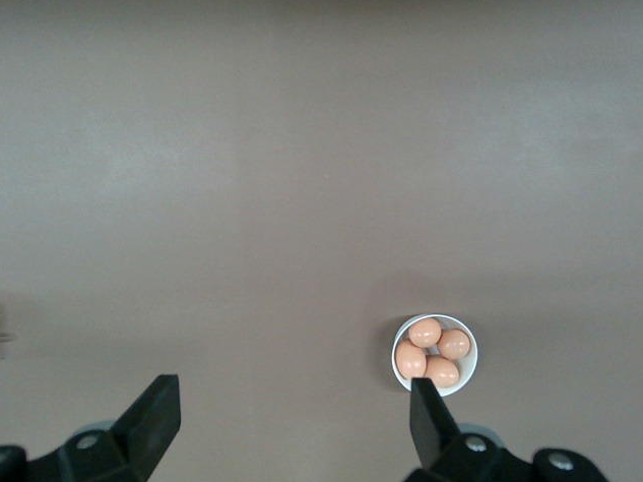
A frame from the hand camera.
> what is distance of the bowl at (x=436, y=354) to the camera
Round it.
56cm
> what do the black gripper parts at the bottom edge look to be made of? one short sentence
They look like black plastic held with metal screws.
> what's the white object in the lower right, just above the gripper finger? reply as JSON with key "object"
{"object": "bowl"}
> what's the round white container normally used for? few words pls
holding or serving food
